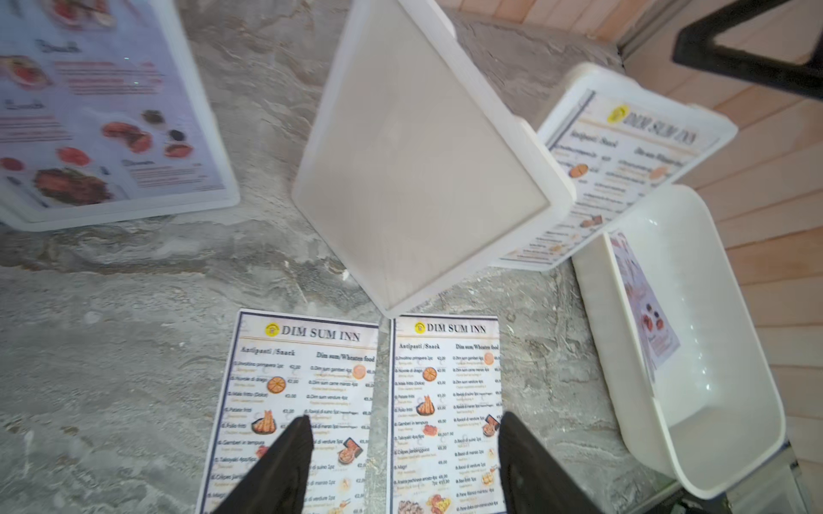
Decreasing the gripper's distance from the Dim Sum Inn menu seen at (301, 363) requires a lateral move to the left.
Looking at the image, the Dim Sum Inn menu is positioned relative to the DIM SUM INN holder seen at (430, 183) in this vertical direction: down.
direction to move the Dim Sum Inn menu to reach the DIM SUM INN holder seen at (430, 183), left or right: right
